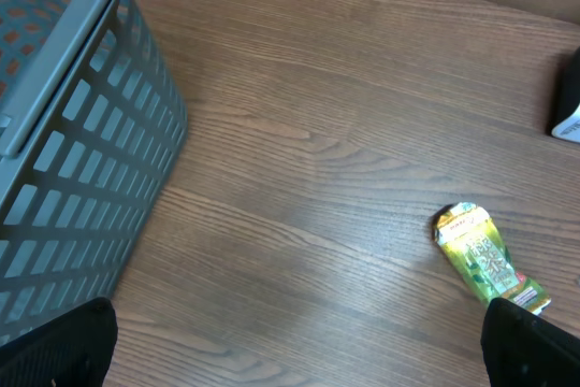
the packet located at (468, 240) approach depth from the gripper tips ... 26 cm
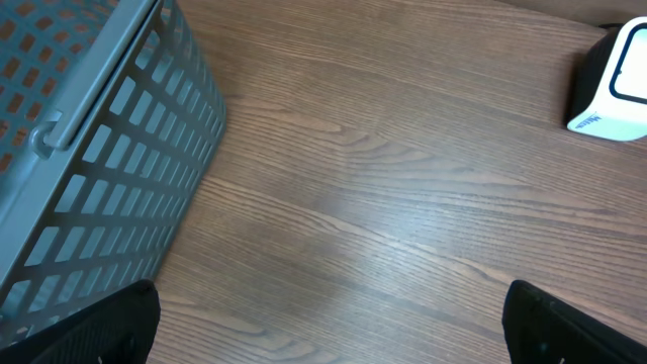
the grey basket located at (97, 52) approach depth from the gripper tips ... 13 cm
